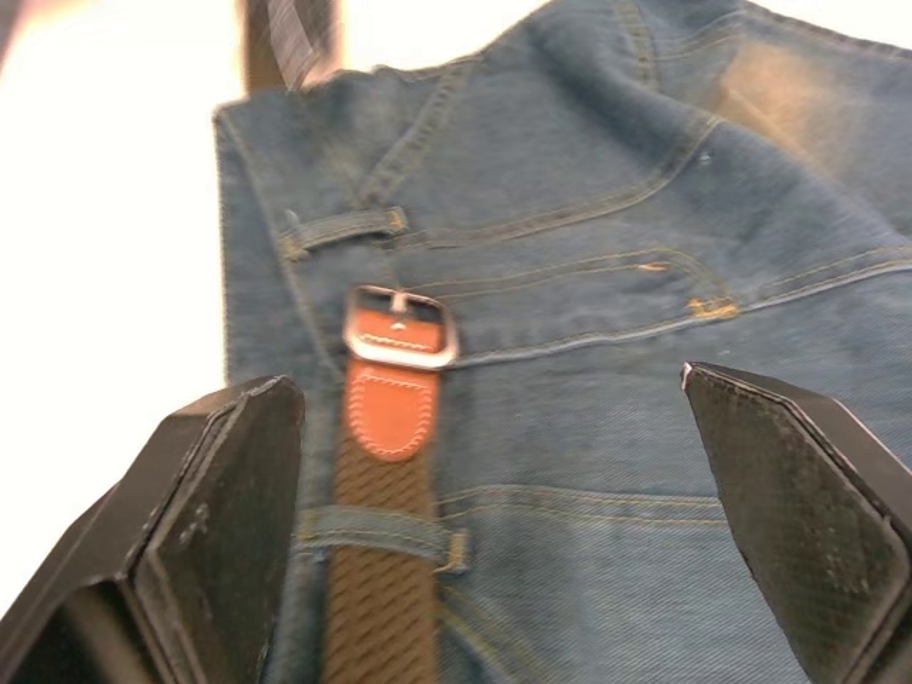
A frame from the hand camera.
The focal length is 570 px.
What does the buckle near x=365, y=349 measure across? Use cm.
Looks like 4.0 cm.

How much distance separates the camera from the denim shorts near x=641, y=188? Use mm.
Approximately 269 mm.

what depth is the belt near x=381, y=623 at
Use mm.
Roughly 148 mm from the viewpoint.

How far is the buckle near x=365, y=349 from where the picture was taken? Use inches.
7.6 in or so.

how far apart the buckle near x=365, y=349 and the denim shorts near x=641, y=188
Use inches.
~6.3 in

